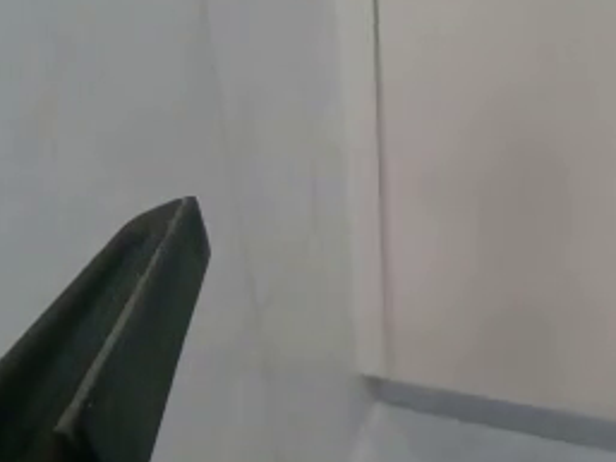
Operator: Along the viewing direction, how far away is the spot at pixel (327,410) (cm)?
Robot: About 82.7 cm.
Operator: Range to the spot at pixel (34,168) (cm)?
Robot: About 39.4 cm.
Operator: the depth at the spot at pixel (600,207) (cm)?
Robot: About 67.9 cm.
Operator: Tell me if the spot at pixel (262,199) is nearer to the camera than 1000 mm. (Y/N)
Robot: Y.
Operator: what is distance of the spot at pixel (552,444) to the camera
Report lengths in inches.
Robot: About 36.5 in.
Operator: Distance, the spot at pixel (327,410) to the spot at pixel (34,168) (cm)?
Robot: About 50.7 cm.
